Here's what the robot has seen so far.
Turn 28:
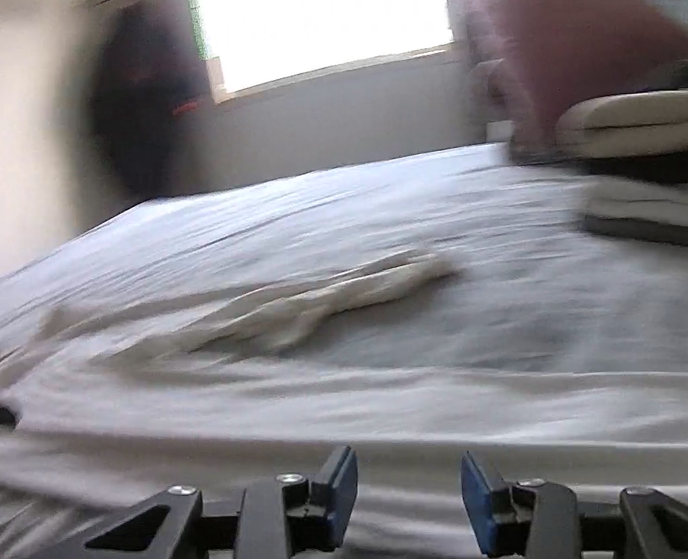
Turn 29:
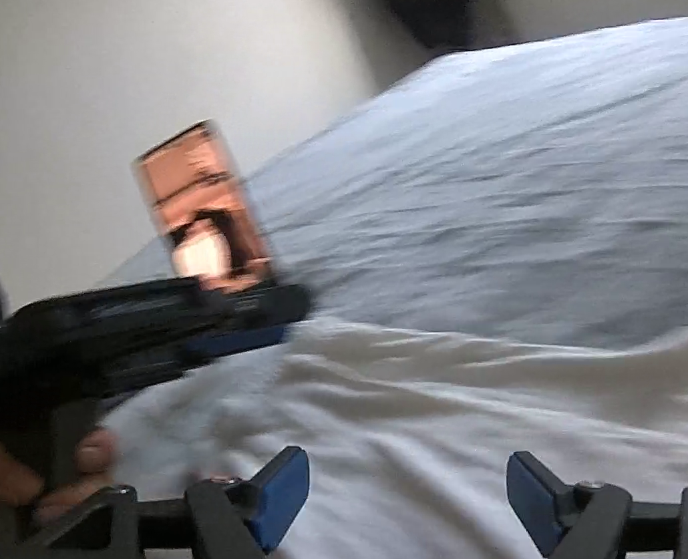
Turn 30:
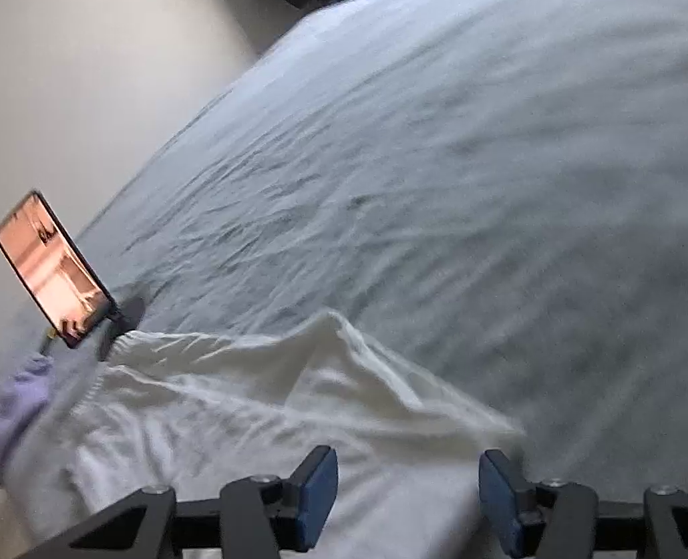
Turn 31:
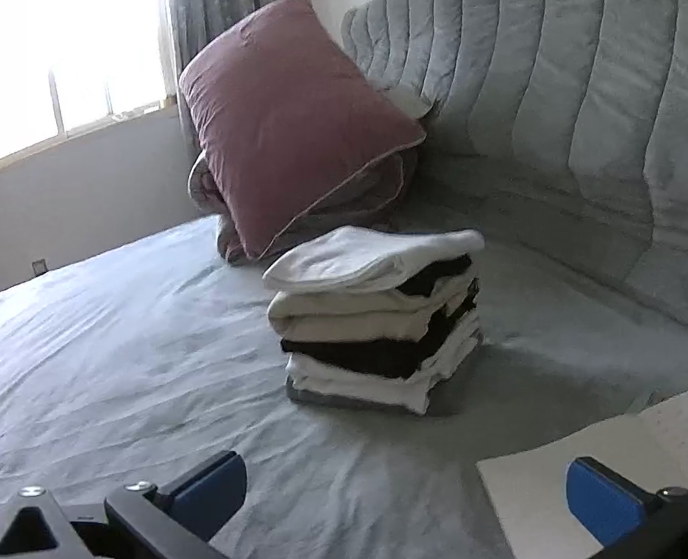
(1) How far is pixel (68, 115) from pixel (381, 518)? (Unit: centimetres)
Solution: 274.1
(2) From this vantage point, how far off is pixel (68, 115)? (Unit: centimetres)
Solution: 233.0
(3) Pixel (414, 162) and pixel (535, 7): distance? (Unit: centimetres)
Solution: 48.5
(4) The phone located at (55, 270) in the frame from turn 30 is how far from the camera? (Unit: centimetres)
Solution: 47.5
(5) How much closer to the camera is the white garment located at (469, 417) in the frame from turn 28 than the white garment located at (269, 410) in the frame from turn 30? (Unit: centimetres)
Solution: 4.0
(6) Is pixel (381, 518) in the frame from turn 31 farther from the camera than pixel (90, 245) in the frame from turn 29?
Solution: No.
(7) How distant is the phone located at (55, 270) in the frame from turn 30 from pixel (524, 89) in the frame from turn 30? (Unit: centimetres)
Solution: 49.3
